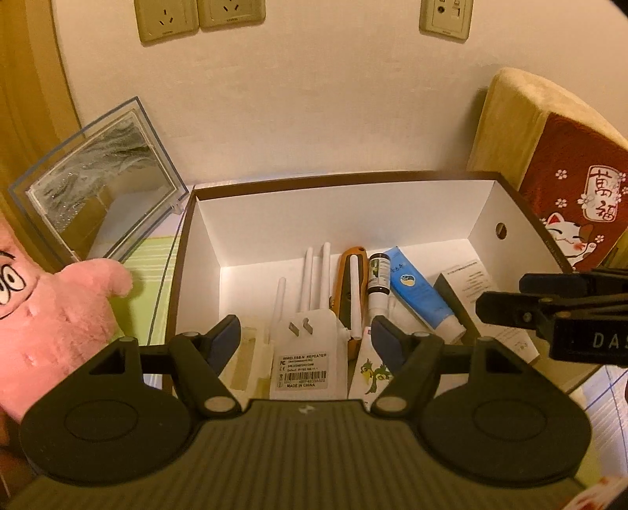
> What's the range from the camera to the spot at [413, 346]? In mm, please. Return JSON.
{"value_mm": 97}
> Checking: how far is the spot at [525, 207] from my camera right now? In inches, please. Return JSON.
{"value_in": 9.8}
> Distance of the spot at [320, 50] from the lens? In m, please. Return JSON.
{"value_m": 0.326}
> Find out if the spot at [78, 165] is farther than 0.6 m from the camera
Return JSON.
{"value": false}
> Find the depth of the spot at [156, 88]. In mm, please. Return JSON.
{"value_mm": 327}
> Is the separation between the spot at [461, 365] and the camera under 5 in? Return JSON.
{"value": true}
